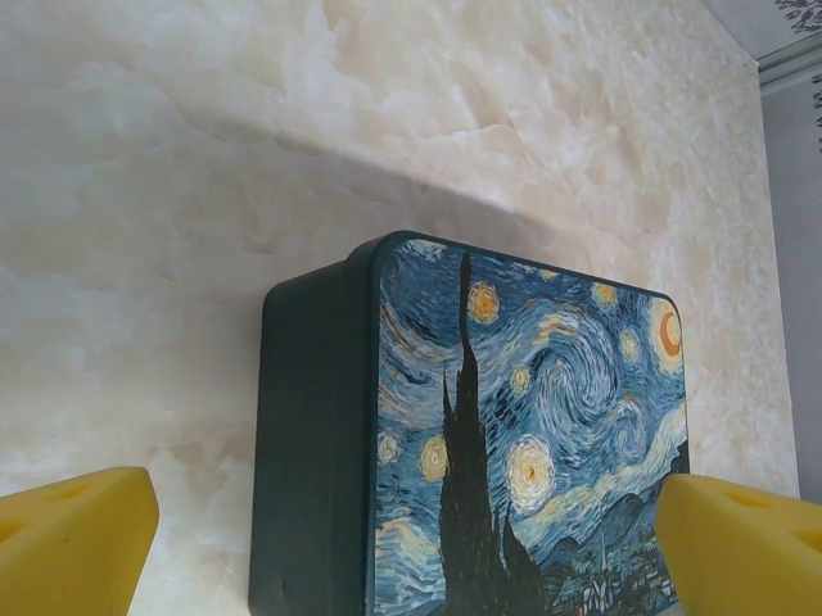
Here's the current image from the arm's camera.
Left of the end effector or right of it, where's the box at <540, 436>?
My answer: right.
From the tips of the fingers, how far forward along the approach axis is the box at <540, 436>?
6cm or so.
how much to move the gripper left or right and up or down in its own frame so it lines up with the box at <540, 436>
The gripper should go 4cm right and 3cm down.
